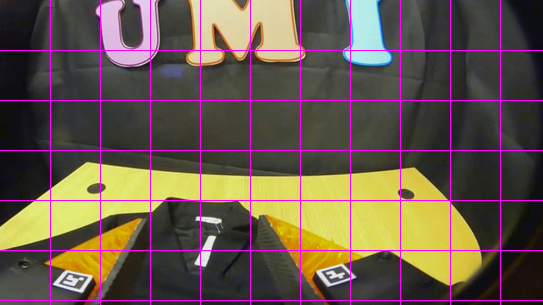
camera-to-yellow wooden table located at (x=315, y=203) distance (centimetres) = 54.7
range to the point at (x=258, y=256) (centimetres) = 36.0
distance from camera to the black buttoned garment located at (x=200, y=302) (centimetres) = 25.0
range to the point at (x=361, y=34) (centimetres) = 61.4
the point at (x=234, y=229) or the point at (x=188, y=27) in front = point at (x=234, y=229)
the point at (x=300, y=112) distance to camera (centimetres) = 71.7
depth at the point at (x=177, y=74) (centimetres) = 66.4
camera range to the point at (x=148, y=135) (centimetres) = 73.8
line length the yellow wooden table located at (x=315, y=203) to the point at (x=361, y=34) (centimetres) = 57.0
